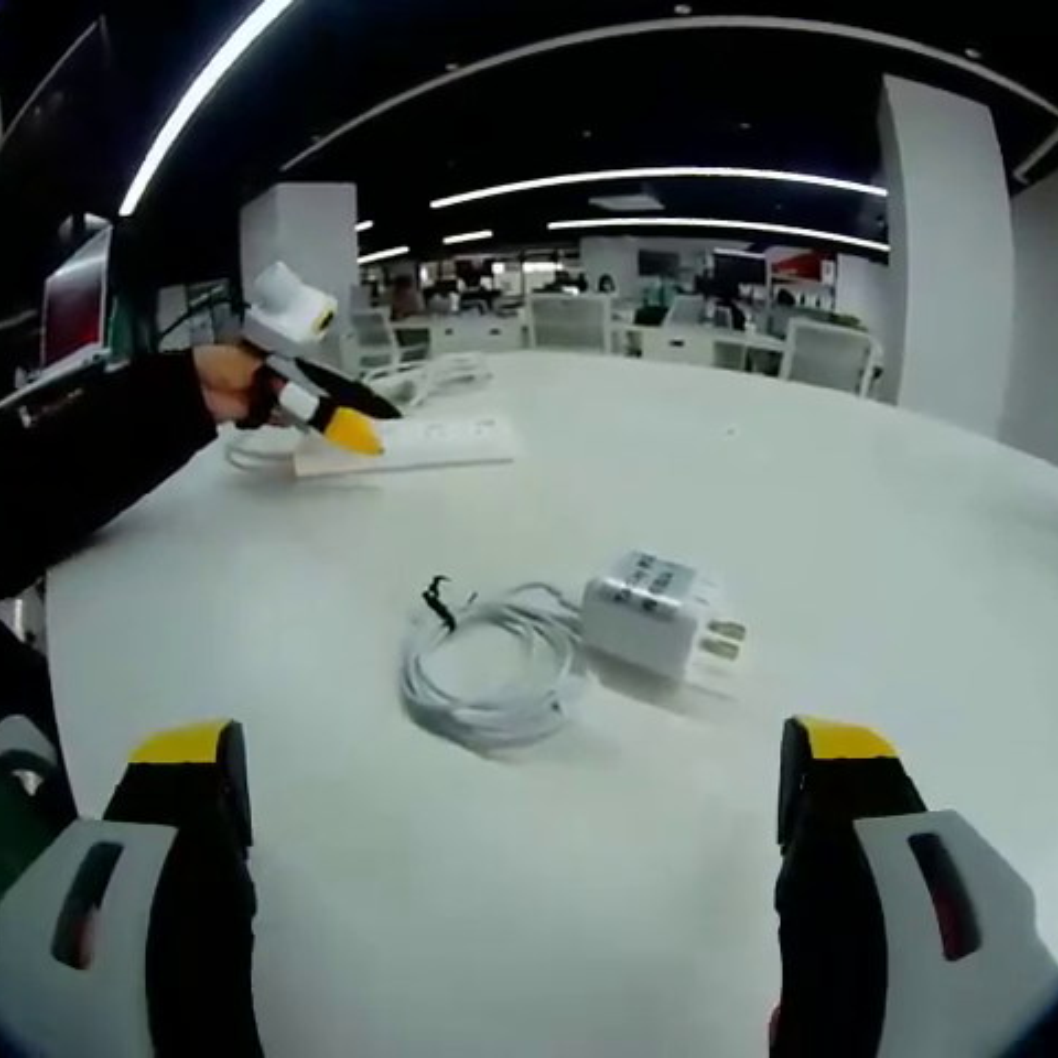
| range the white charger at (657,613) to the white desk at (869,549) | 0.236 m |
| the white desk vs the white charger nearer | the white charger |
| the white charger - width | 0.047 m |
